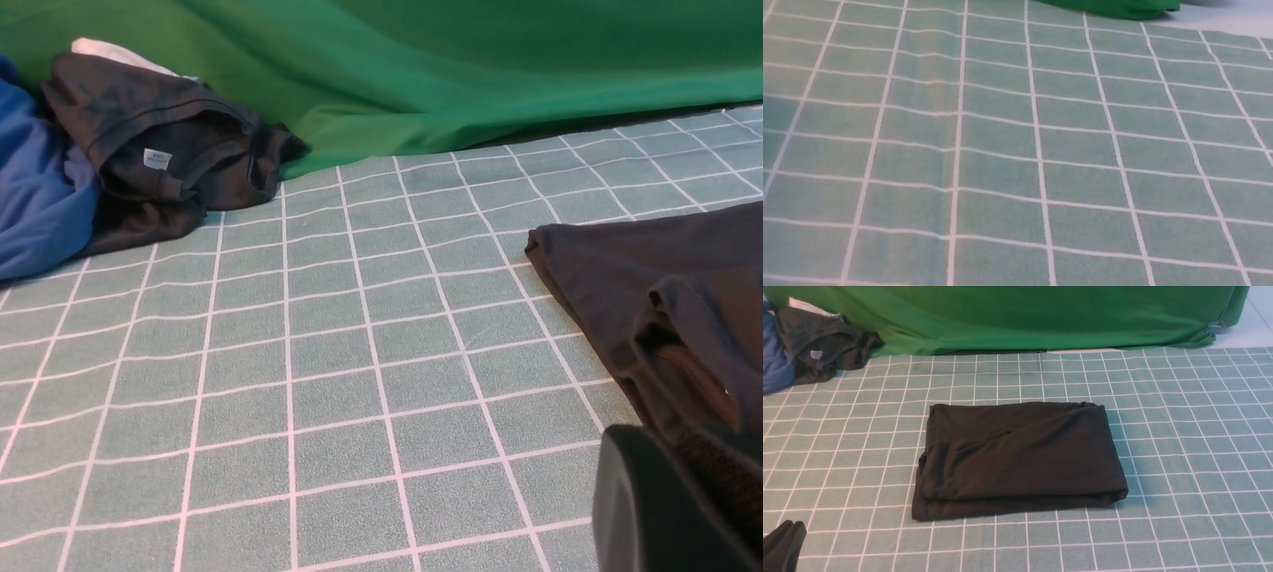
Depth comparison between point (796,110) and point (828,248): which is farther?
point (796,110)
between point (1044,52) and point (824,91) which is further from camera
point (1044,52)
Compute the depth of point (1145,236) in camera coordinates. (in centimetres)
40 centimeters
What's the distance from my viewpoint to point (1238,63) (centimetres)?
60 centimeters
